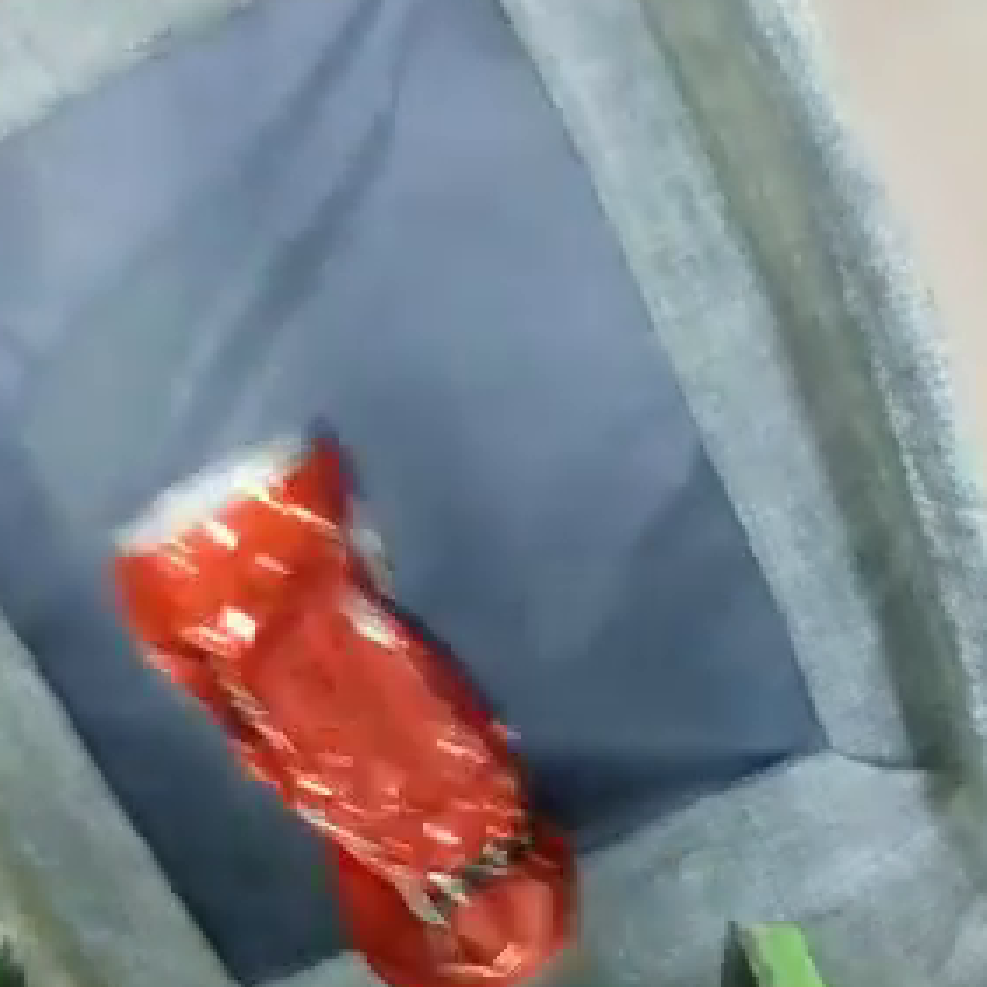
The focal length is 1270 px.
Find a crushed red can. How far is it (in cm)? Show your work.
Pixel: (250, 586)
Endpoints: (268, 783), (461, 669)
Apparent size = √((461 − 268)² + (783 − 669)²) = 224 px
True size ≈ 4.4 cm
Depth = focal length × true size / apparent size = 1270 × 4.4 / 224 = 24.9 cm
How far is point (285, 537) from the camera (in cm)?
22.8
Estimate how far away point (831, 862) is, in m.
0.288
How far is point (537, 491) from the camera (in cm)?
27.0
